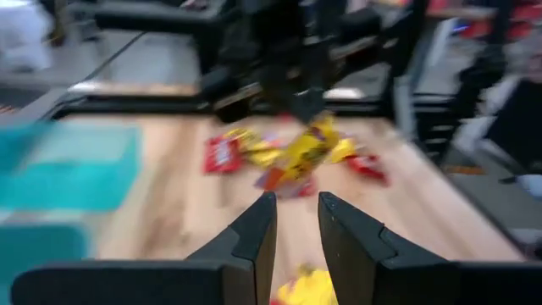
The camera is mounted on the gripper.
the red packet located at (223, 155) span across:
2.5 inches
